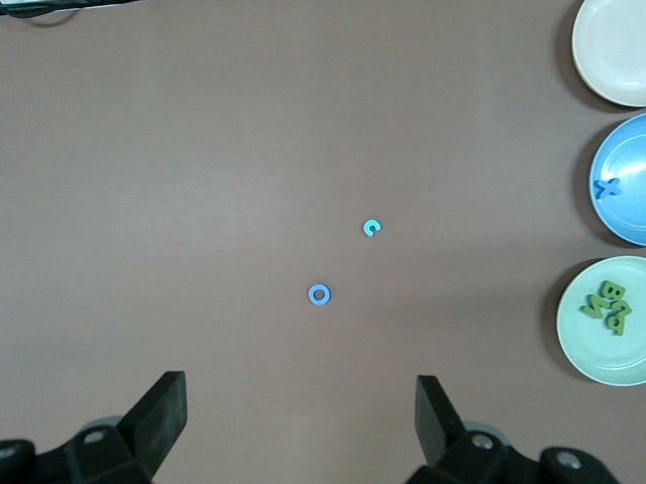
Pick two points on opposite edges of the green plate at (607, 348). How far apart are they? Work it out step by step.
Physical size ≈ 18.4 cm
Edges: (601, 261), (601, 381)
Size in the image = 381 − 261 = 120 px
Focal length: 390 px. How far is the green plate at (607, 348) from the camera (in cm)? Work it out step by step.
Depth = focal length × physical size / size in the image = 390 × 18.4 / 120 = 59.8 cm
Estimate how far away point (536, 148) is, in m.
0.596
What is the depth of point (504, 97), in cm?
59.3
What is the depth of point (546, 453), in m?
0.100
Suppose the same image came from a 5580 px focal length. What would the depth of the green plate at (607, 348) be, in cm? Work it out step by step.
Depth = focal length × physical size / size in the image = 5580 × 18.4 / 120 = 855.6 cm
